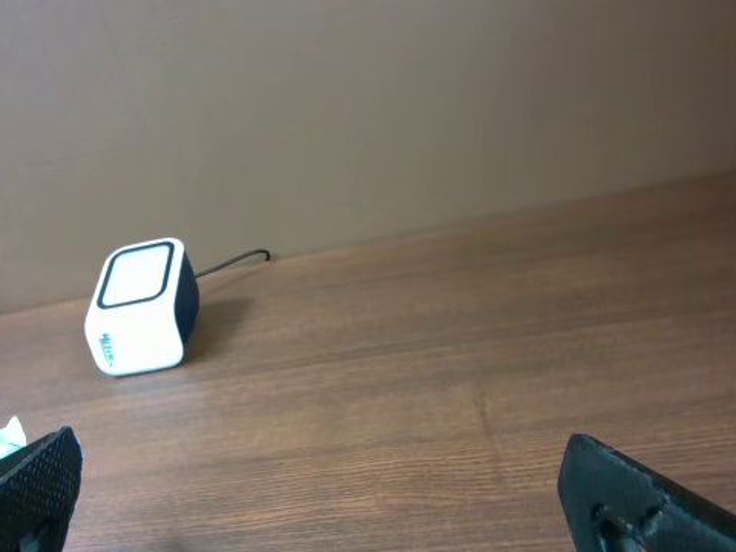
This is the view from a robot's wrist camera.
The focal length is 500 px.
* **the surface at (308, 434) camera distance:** 35.3 centimeters
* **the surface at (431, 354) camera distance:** 40.8 centimeters
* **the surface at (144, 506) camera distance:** 31.6 centimeters
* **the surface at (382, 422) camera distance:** 35.1 centimeters
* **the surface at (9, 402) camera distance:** 44.7 centimeters
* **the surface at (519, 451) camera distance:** 31.3 centimeters
